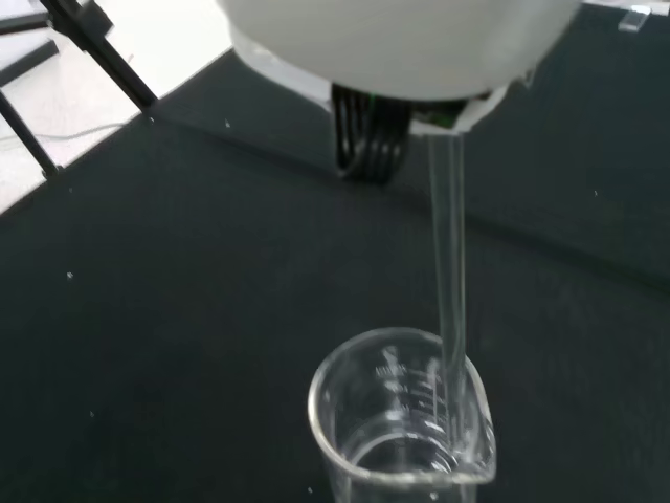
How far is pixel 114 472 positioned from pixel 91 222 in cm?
21.3

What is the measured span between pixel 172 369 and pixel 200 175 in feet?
0.607

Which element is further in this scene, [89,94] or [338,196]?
[89,94]

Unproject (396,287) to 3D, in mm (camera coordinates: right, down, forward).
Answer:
(37, 23, 408)

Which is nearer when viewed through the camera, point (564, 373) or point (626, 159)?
point (564, 373)

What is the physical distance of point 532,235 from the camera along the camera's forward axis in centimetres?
42.6

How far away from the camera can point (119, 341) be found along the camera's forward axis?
1.330 ft

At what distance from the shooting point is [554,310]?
0.382 meters

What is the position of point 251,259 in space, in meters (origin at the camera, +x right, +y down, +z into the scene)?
(-0.060, 0.005, 0.442)

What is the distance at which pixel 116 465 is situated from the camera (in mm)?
346

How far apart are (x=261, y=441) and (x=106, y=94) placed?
6.317ft

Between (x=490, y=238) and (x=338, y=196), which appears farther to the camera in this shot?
(x=338, y=196)

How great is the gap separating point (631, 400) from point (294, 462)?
17.8 centimetres

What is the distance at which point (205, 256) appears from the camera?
1.472 ft

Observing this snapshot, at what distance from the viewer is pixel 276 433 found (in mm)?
347

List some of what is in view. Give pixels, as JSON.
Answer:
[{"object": "thin clear glass rod", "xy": [450, 263]}]

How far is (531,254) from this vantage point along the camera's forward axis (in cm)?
41.4

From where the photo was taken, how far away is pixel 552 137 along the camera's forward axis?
494 millimetres
